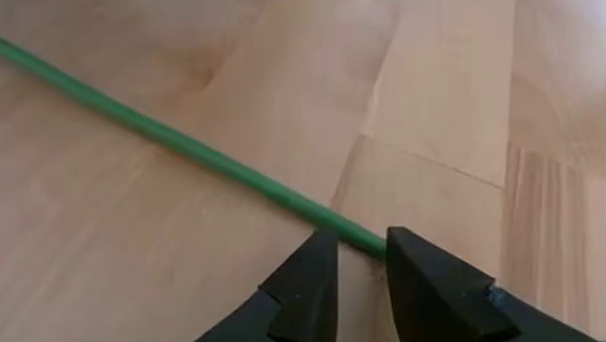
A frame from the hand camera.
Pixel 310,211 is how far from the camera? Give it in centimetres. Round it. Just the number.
12

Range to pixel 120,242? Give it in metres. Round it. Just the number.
0.10

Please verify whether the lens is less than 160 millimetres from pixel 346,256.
yes

